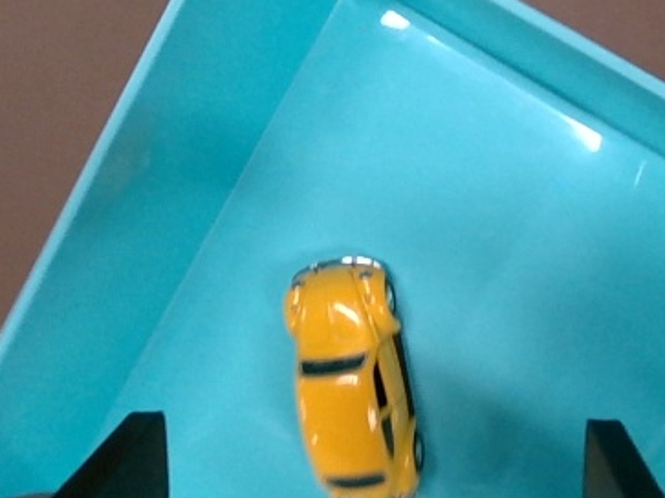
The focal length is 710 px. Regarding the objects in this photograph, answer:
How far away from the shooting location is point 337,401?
0.30m

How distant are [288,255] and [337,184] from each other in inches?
1.64

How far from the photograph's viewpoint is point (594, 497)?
0.14m

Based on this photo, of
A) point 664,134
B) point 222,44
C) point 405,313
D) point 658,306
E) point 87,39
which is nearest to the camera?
point 664,134

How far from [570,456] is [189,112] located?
0.707 feet

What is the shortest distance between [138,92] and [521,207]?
0.533ft

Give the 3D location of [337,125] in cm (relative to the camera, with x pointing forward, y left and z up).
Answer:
(32.5, -0.3, 5.7)

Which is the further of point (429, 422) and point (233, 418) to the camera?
point (233, 418)

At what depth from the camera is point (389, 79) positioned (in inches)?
12.39

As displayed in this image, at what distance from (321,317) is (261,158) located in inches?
3.29

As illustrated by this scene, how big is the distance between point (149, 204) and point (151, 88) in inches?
2.31

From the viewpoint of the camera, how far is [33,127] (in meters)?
0.37

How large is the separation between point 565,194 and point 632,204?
2.9 cm

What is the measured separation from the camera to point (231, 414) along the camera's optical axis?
0.36m

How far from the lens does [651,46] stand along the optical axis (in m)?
0.28

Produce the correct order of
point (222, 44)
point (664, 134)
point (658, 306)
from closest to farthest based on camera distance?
1. point (664, 134)
2. point (222, 44)
3. point (658, 306)

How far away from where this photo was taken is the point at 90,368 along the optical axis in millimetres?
333

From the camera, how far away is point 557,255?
0.30 meters

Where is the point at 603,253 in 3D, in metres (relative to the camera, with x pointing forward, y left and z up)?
(0.293, -0.116, -0.002)

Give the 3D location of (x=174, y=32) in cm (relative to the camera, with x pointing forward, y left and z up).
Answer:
(23.8, 5.2, 7.2)

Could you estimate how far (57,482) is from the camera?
14.82 inches

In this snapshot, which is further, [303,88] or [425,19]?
[303,88]

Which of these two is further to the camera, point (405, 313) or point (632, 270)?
point (405, 313)
